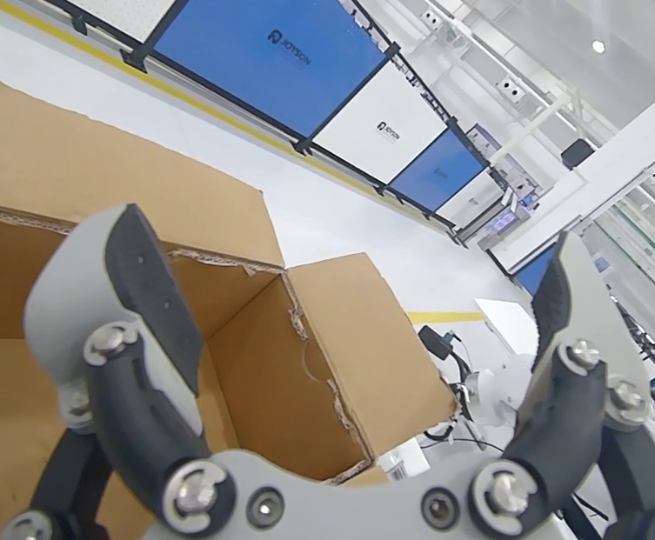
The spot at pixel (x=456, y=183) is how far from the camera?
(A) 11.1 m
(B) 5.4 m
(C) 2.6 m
B
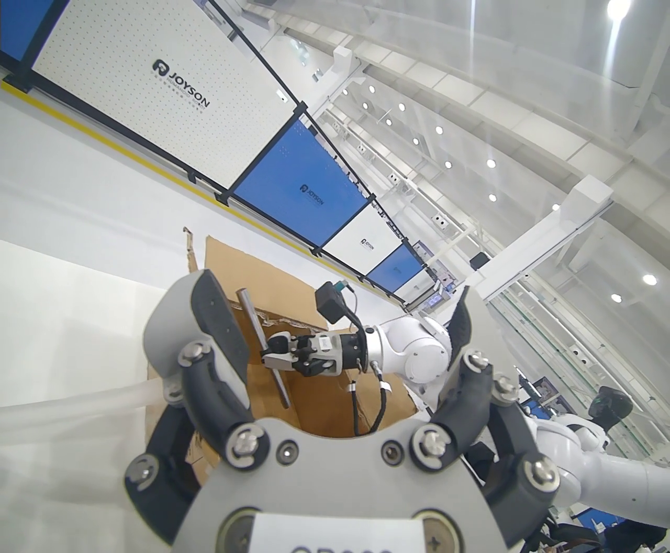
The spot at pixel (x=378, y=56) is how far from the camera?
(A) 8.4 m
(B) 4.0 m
A
